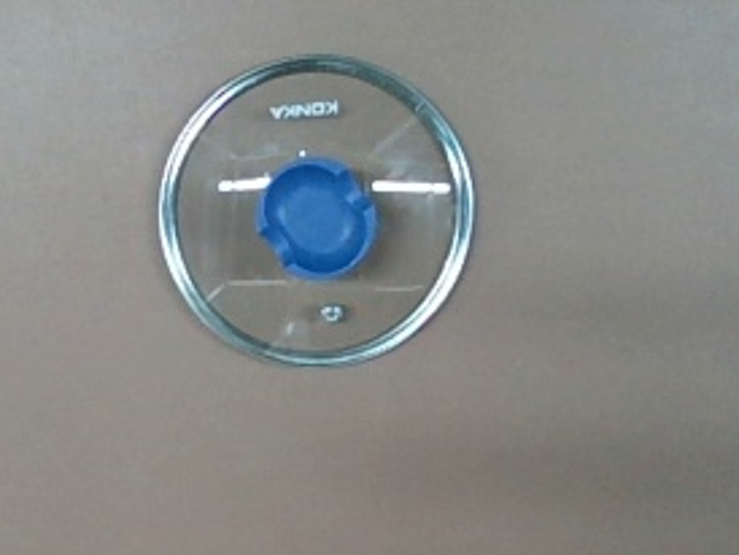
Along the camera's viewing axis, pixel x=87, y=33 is 0.570 m out.
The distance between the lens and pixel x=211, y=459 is 0.602 m.
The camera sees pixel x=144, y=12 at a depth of 0.571 m.
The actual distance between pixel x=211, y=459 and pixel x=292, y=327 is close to 0.092 m.
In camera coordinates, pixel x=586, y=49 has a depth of 0.594 m.
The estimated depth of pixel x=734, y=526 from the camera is 0.631 m.
